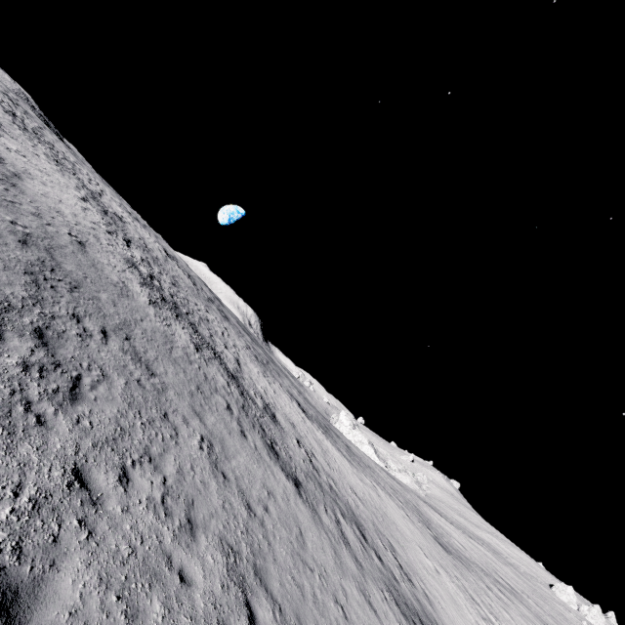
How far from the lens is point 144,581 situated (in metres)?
5.46

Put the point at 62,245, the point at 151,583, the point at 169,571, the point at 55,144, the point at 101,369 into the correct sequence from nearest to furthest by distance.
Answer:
the point at 151,583
the point at 169,571
the point at 101,369
the point at 62,245
the point at 55,144

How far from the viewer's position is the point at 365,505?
22859mm

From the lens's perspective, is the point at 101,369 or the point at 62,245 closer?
the point at 101,369

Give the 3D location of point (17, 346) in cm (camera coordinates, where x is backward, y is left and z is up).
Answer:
(-698, 660, -75)

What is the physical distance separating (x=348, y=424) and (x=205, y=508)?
68.2 meters

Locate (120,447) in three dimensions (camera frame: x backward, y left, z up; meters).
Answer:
(-7.34, 4.51, -3.18)

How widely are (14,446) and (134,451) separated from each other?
106 inches

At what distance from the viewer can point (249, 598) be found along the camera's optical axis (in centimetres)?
720

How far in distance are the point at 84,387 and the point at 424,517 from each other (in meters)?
43.2

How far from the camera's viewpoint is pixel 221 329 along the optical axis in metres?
33.0

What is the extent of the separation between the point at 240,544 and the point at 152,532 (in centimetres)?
296

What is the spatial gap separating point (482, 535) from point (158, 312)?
75.4m

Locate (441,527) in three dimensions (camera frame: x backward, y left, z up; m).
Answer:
(-40.66, -16.83, -28.01)

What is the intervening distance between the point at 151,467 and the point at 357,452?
4304 cm

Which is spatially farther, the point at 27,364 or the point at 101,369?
the point at 101,369

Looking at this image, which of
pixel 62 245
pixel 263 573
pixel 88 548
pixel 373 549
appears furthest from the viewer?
pixel 373 549

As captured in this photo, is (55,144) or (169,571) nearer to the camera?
(169,571)

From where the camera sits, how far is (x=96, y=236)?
19266 millimetres

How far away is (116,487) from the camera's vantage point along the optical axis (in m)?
6.42

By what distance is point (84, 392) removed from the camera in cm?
770

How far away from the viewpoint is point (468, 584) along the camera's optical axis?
26688mm

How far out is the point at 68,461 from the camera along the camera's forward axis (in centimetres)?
594
